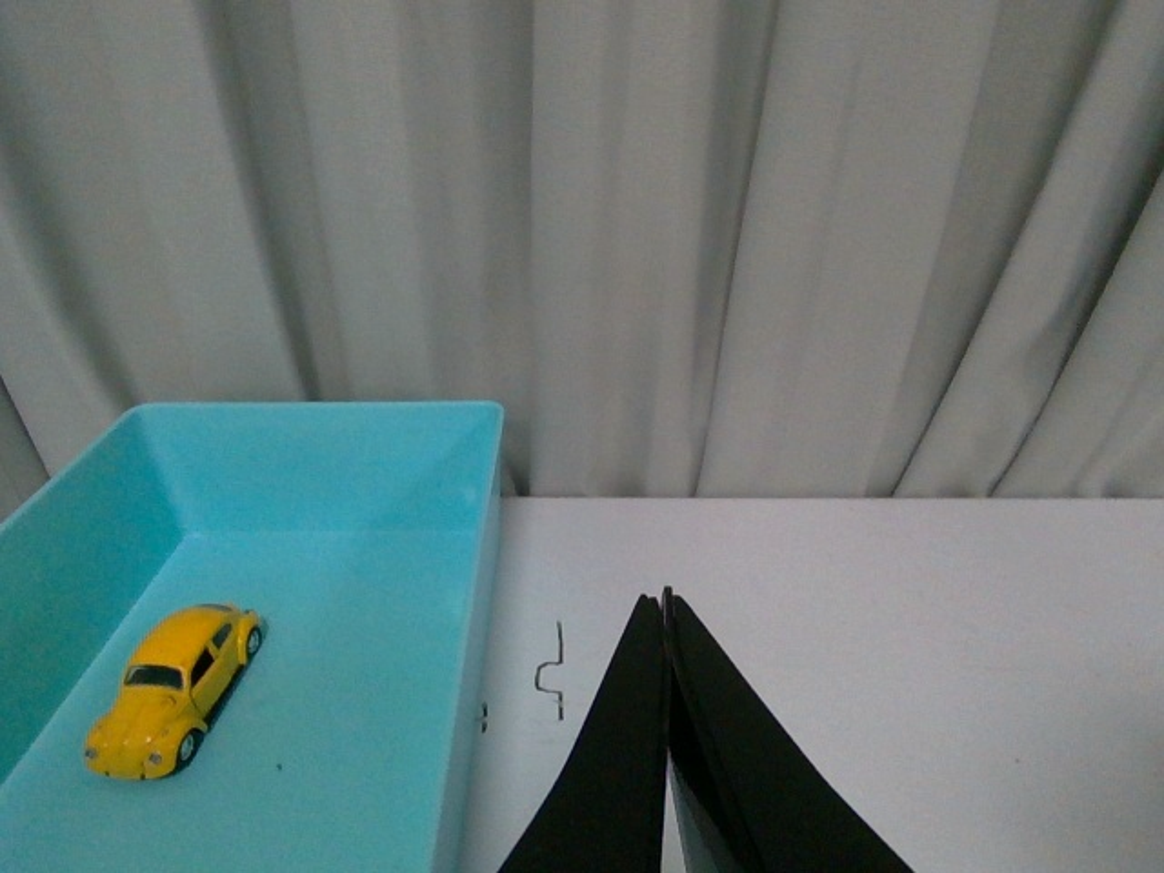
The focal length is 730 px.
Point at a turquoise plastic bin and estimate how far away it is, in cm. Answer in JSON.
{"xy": [341, 519], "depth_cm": 50.1}
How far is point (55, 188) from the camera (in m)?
0.42
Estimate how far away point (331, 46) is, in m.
0.37
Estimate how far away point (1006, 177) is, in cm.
43.0
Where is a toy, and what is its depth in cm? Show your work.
Location: (179, 677)
Edge pixels: (128, 664), (214, 716)
Apparent size = √((214 - 128)² + (716 - 664)²) = 100 px
Real size ≈ 4.9 cm
Depth = focal length · real size / apparent size = 730 · 4.9 / 100 = 35.8 cm
